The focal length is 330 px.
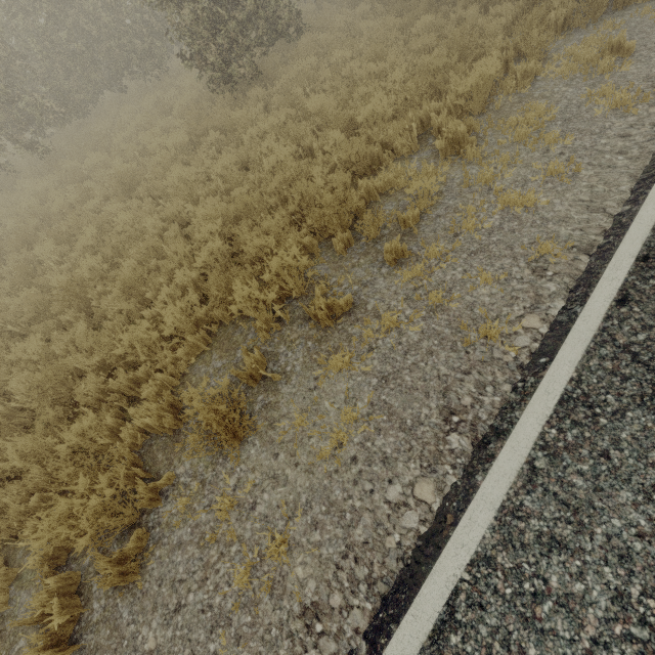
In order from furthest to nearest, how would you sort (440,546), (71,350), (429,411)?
1. (71,350)
2. (429,411)
3. (440,546)

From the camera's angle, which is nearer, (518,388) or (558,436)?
(558,436)

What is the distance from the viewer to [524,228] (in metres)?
4.05

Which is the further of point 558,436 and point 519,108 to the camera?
point 519,108

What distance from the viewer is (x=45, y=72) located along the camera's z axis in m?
13.8

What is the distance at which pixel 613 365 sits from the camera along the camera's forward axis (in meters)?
2.73

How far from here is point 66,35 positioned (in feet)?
39.6

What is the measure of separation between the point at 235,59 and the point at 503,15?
7206mm

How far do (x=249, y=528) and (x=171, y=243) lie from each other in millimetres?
5160

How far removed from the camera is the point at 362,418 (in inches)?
131

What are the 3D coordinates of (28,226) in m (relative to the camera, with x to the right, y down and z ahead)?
(-8.36, -2.82, 9.15)

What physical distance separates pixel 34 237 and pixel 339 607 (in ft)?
35.5

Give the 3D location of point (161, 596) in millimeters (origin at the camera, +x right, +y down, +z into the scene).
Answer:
(-1516, 2450, 2986)

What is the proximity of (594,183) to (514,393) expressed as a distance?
123 inches

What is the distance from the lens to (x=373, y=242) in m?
4.80

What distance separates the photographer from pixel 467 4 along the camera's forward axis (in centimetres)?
860

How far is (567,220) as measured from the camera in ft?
12.8

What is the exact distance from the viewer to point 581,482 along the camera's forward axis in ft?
7.74

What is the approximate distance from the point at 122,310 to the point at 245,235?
279 centimetres

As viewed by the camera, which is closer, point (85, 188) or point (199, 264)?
point (199, 264)

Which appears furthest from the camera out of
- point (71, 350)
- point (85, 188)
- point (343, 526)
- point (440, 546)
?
point (85, 188)

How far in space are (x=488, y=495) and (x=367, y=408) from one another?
1.27 meters

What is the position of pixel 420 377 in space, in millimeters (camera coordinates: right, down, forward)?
(959, 514, 3393)
